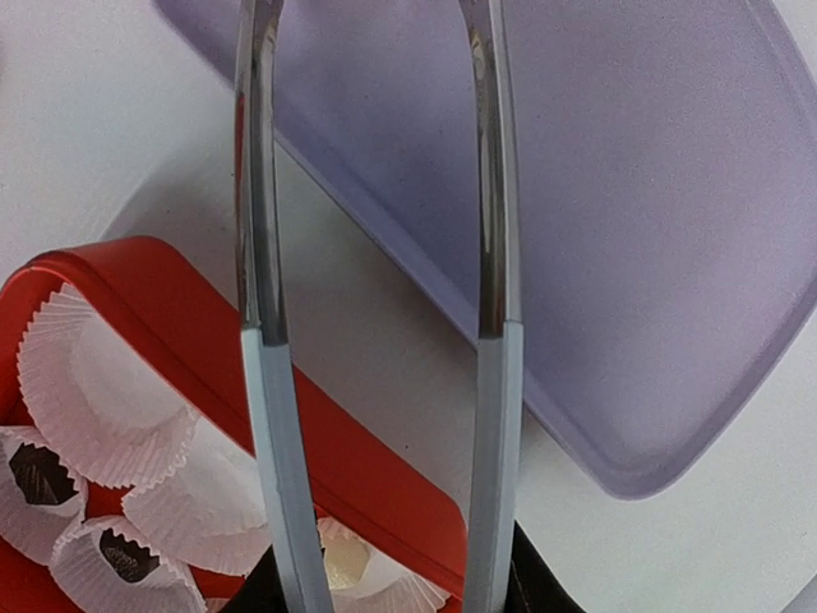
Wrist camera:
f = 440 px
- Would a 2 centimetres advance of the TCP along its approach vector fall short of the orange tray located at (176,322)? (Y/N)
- Y
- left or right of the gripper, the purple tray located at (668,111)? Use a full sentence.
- The purple tray located at (668,111) is positioned to the gripper's right.
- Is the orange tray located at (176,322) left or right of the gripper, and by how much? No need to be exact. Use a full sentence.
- Measured sideways from the fingers, the position of the orange tray located at (176,322) is 0.06 metres left.
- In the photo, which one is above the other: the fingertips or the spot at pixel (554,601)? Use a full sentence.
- In the photo, the fingertips are above the spot at pixel (554,601).
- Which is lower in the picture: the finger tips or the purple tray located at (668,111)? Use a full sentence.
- In the picture, the finger tips appear lower than the purple tray located at (668,111).
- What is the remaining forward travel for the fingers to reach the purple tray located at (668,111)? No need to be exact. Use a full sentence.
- Ignoring sideways offset, the purple tray located at (668,111) is ahead of the fingertips along the gripper's pointing direction by 0.10 metres.
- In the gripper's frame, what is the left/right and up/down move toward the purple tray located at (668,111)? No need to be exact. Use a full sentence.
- Aligning the claw with the purple tray located at (668,111) in gripper coordinates takes 0.11 metres right and 0.10 metres up.
